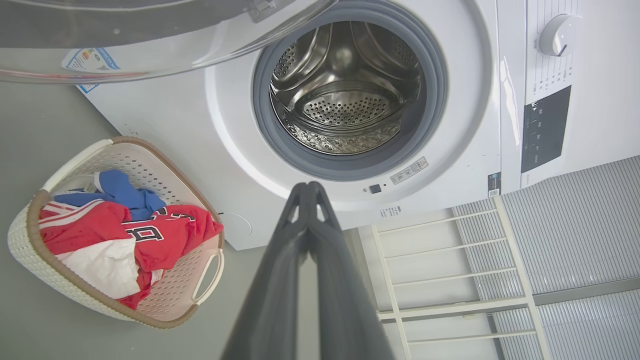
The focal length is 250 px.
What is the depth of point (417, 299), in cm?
185.6
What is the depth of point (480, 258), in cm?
169.9
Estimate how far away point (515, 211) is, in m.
1.591
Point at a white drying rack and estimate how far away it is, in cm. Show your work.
Pixel: (474, 306)
Edges: (392, 308), (527, 277)
Span in the image = sqrt((527 - 392)^2 + (308 - 277)^2) = 139 px
True span ≈ 95.1 cm
Distance = focal length * true span / span in the image = 250 * 95.1 / 139 = 171.0 cm
